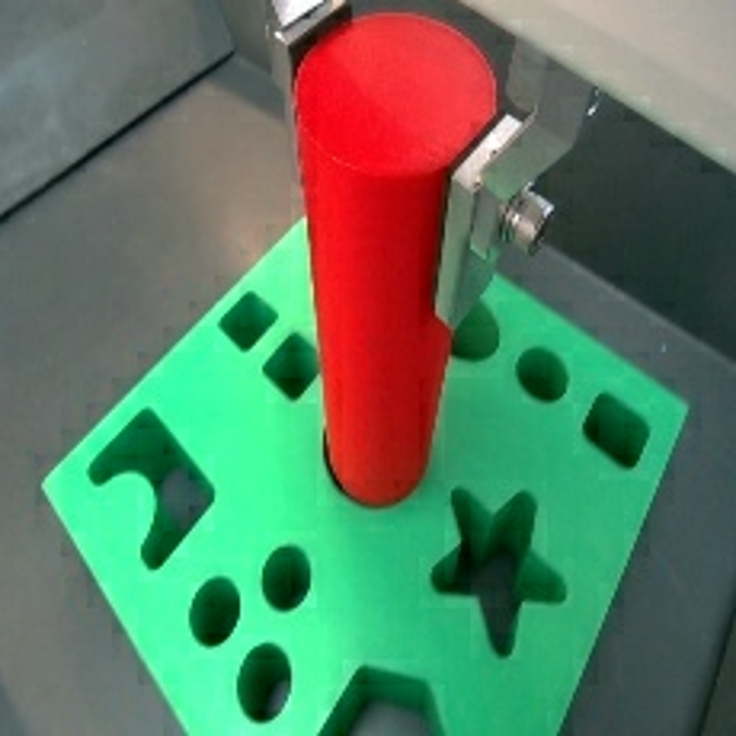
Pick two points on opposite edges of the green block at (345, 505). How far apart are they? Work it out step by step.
Real size ~ 24.5 cm
Edge pixels: (112, 411), (607, 612)
Apparent size = sqrt((607 - 112)**2 + (612 - 411)**2) = 534 px
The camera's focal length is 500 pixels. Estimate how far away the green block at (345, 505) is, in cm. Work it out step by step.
Distance = focal length * real size / apparent size = 500 * 24.5 / 534 = 22.9 cm
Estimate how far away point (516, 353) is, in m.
0.265
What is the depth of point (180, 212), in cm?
41.2
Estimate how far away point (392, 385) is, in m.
0.161
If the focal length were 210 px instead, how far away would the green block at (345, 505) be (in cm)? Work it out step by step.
Distance = focal length * real size / apparent size = 210 * 24.5 / 534 = 9.6 cm
